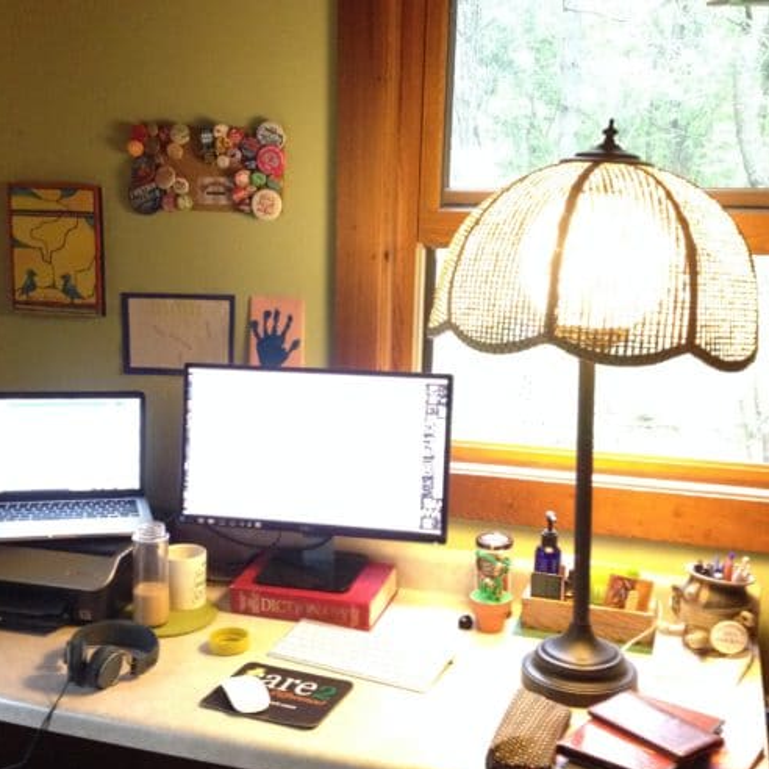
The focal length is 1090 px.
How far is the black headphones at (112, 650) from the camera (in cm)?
163.8
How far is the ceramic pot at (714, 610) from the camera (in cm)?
172.2
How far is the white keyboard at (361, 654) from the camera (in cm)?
171.4
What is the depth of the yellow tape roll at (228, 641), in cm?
171.8
